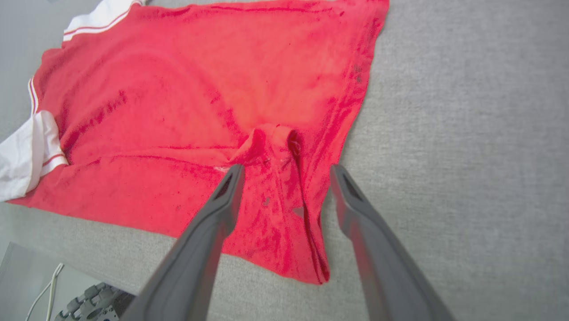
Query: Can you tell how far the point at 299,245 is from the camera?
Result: about 14.2 centimeters
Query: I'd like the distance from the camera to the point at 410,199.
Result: about 14.0 centimeters
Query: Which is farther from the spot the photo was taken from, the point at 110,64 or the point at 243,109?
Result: the point at 110,64
